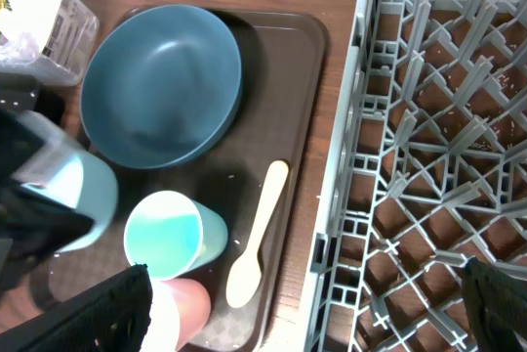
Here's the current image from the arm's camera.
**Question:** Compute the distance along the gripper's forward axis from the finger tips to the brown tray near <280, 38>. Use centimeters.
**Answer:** Looks like 35.9 centimeters.

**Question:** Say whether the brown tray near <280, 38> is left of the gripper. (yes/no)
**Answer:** yes

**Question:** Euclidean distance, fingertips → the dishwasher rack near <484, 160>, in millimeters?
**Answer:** 290 millimeters, roughly.

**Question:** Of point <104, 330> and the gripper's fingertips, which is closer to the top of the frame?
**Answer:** The gripper's fingertips are nearer the top of the frame than point <104, 330>.

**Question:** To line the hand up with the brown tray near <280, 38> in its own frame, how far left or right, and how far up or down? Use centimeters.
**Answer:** Move 2.8 centimeters to the left and 6.1 centimeters up.

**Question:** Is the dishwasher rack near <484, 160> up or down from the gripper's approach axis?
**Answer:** Go down.

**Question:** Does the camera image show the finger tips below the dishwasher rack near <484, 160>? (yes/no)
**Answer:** Yes.

